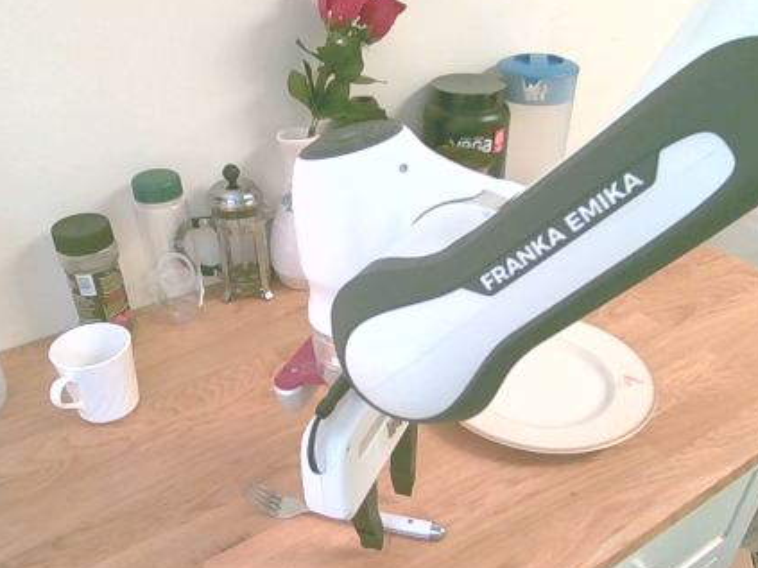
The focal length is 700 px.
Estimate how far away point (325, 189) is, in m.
0.426
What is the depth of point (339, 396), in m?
0.487
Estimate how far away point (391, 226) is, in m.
0.437
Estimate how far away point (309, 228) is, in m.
0.446
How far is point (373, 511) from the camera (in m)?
0.571
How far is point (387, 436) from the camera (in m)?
0.549
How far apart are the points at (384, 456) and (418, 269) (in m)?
0.240
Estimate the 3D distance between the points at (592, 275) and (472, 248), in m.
0.054
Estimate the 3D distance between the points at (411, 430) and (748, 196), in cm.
38.7
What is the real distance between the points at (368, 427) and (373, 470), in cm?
4.2
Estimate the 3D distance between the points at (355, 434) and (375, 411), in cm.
3.4
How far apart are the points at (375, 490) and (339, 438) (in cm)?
10.5
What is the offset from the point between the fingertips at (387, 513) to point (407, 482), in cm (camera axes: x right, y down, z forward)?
1.9, -2.4, 1.9
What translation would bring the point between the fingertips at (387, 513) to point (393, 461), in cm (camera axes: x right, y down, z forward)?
0.5, -4.6, 1.0
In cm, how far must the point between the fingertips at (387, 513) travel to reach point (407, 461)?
5.0
